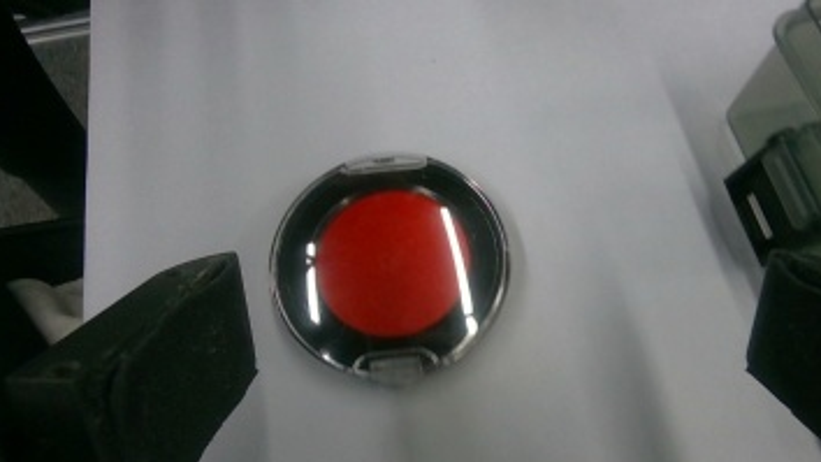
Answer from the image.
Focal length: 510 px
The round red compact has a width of 6 cm.
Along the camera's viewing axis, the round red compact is 13 cm out.
